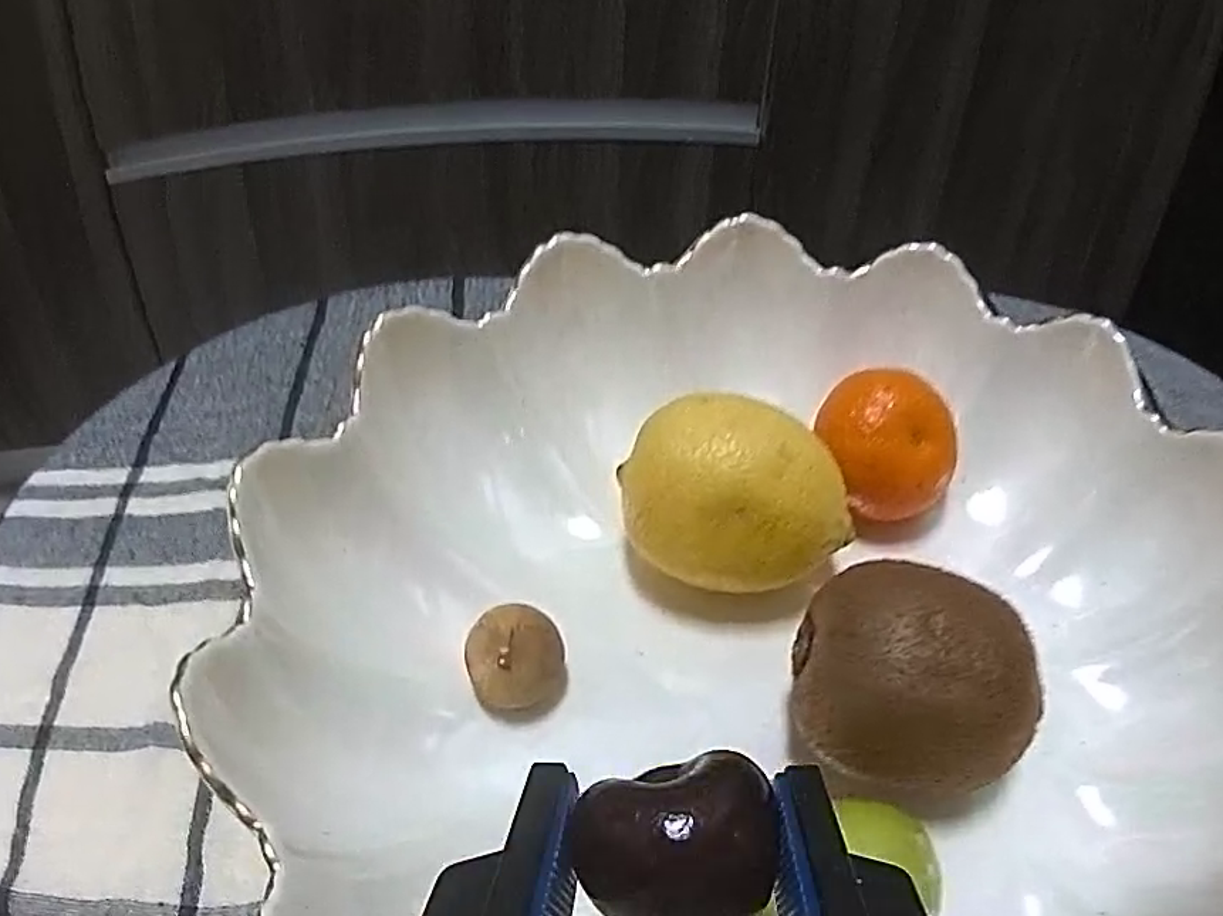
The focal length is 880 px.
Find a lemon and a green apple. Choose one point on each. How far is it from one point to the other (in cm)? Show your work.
Lemon: pixel (735, 497), depth ≈ 22.0 cm
Green apple: pixel (877, 831), depth ≈ 16.3 cm
Offset across the image ≈ 7.3 cm
Depth offset = 22.0 - 16.3 = 5.7 cm
Straight-line distance = √(offset across the image² + depth offset²) = √(7.3² + 5.7²) = 9.3 cm
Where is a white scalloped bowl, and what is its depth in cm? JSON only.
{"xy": [1112, 862], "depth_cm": 20.4}
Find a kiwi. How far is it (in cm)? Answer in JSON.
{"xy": [915, 671], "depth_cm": 18.8}
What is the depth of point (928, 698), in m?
0.187
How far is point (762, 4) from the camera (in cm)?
58.9
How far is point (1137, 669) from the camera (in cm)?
23.7
